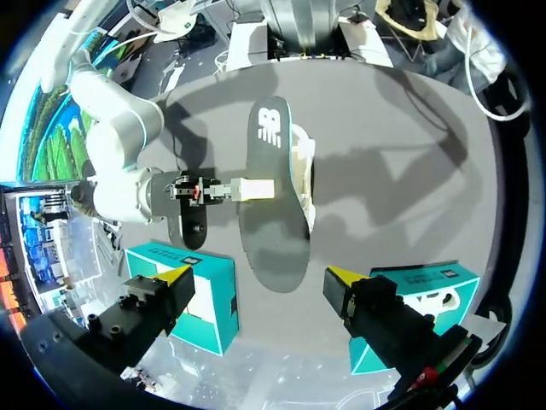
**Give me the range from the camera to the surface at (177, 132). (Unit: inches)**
It's roughly 21.4 inches from the lens.

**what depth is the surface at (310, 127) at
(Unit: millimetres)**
433 millimetres or so.

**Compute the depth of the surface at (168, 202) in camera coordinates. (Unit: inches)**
Depth: 8.7 inches.

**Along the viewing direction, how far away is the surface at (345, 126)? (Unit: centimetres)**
Somewhere near 40.8 centimetres.

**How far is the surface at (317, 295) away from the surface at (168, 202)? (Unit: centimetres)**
Estimated: 44.9 centimetres.

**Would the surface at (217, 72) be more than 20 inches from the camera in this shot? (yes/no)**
Yes

